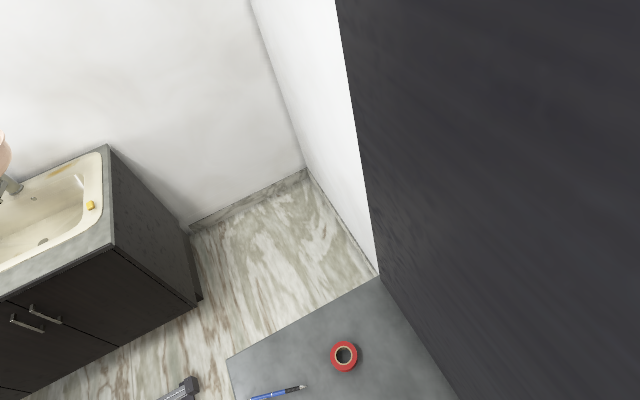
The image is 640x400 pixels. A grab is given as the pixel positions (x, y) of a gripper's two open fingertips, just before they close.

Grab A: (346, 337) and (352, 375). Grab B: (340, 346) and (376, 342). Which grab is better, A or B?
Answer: A

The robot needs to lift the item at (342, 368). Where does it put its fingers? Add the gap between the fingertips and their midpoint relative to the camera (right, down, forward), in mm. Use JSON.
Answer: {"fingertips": [[328, 368], [359, 346]], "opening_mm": 86, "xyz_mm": [55, 361, 777]}

